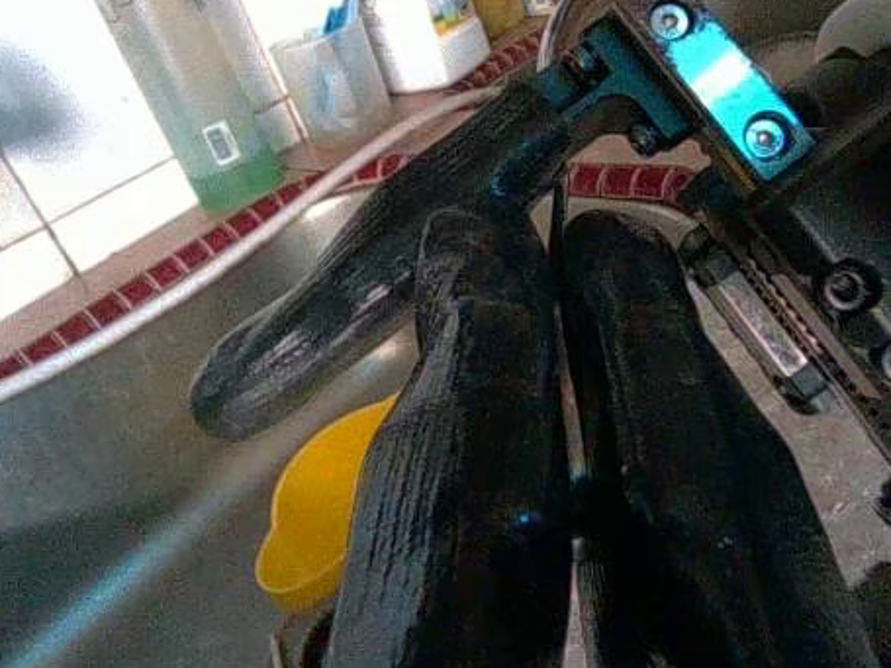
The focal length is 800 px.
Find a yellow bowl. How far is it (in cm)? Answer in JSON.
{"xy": [300, 559], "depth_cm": 39.5}
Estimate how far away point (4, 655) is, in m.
0.405
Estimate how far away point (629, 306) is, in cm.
8.1
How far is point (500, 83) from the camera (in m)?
0.666
